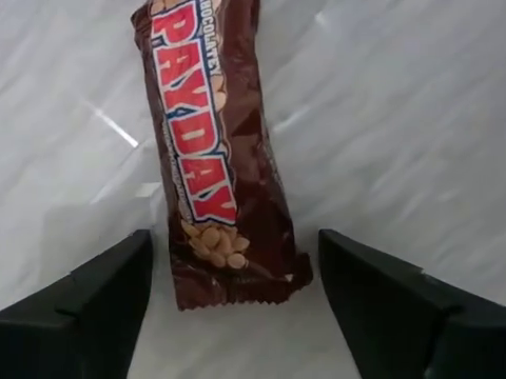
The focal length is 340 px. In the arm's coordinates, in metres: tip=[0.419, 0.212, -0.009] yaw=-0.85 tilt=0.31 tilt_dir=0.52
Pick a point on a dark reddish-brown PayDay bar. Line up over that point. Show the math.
Dark reddish-brown PayDay bar: at (216, 158)
Going straight down, the gripper lands at: (234, 252)
Gap right in the image ≈ -0.008 m
Gap up in the image ≈ 0.029 m
Image right, in the arm's axes = (cos(yaw), sin(yaw)) = (cos(-0.85), sin(-0.85)) = (0.660, -0.751)
Image up, in the arm's axes = (-sin(yaw), cos(yaw)) = (0.751, 0.660)
Move = gap right × image right + gap up × image up = -0.008 × (0.660, -0.751) + 0.029 × (0.751, 0.660) = (0.016, 0.025) m
Target = tip + move = (0.419, 0.212) + (0.016, 0.025) = (0.435, 0.237) m
Length of the move = √(0.016² + 0.025²) = 0.030 m
Lined up to begin with (within 0.02 m)? 0.030 ≥ 0.02, so no
